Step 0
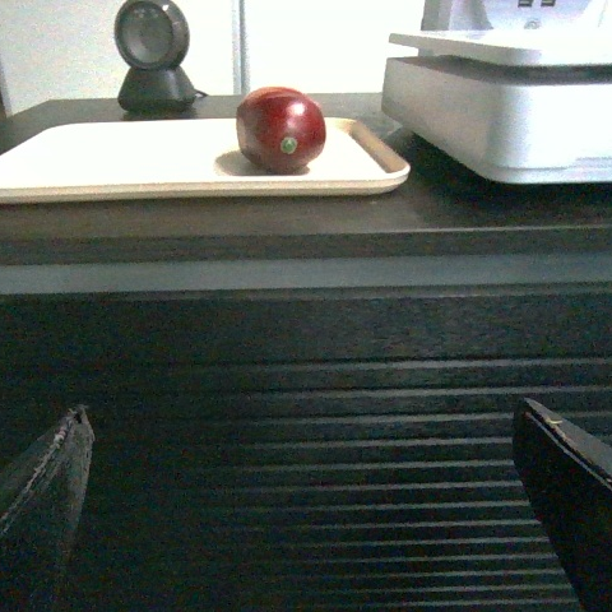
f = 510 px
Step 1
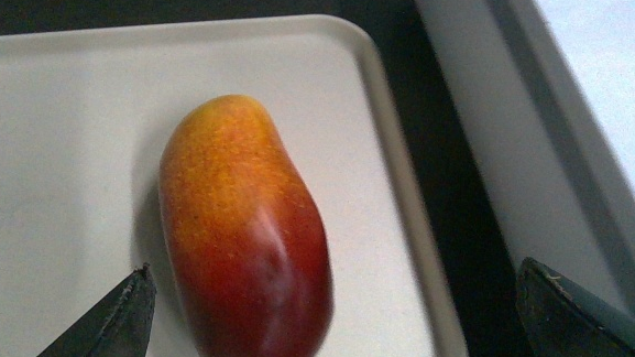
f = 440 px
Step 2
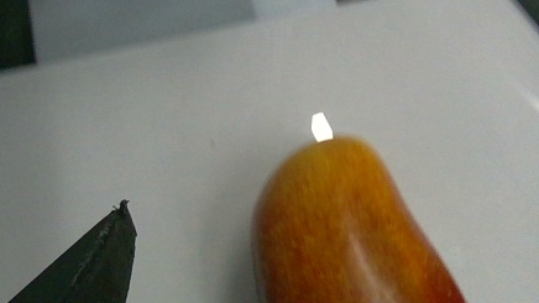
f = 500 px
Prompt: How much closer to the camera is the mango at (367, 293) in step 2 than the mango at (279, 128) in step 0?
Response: 21.1 centimeters

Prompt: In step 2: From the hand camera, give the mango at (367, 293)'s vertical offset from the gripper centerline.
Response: Down 4.0 centimeters

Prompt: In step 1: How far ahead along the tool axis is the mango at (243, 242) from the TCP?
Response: Roughly 4.7 centimeters

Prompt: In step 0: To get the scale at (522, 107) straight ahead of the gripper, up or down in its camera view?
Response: Up

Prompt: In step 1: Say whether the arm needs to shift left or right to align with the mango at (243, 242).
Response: Left

